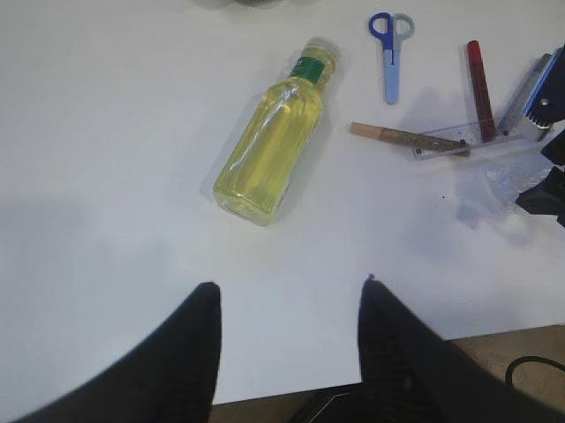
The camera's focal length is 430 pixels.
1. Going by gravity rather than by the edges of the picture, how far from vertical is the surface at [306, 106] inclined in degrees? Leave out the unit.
73
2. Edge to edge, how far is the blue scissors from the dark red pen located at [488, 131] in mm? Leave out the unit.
63
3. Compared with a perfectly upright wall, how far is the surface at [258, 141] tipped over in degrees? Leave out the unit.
85
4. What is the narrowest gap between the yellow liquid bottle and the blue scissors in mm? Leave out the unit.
47
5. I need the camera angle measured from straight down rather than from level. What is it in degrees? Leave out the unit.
18
